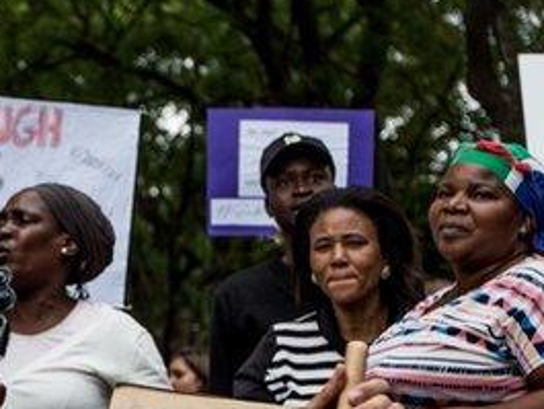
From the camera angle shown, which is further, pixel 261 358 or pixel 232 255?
pixel 232 255

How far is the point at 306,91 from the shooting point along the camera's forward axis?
53.7ft

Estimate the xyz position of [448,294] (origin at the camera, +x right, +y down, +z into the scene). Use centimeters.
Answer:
(34, 18, 491)

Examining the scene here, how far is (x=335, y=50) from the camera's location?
17350 mm

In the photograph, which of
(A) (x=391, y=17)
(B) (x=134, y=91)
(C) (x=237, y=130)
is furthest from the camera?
(B) (x=134, y=91)

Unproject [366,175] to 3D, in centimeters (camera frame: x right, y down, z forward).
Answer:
(34, -10, 898)

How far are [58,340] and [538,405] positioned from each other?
1.54 metres

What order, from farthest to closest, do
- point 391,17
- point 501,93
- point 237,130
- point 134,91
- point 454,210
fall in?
point 134,91 → point 391,17 → point 501,93 → point 237,130 → point 454,210

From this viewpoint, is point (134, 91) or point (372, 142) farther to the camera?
point (134, 91)

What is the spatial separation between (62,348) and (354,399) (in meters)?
2.08

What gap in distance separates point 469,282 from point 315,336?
0.81 m

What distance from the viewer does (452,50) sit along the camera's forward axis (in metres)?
16.2

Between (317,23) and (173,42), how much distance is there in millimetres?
2226

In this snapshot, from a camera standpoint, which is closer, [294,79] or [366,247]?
[366,247]

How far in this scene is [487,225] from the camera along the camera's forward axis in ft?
16.3

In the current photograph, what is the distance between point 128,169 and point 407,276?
316cm

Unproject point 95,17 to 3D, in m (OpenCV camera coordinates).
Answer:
(-1.34, -1.42, 18.78)

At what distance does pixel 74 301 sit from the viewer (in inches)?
229

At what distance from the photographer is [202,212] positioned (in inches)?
832

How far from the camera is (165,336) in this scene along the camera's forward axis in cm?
2080

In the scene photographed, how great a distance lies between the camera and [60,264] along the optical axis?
5.83 m

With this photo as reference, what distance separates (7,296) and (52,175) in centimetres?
547

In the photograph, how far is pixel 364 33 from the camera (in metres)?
16.1
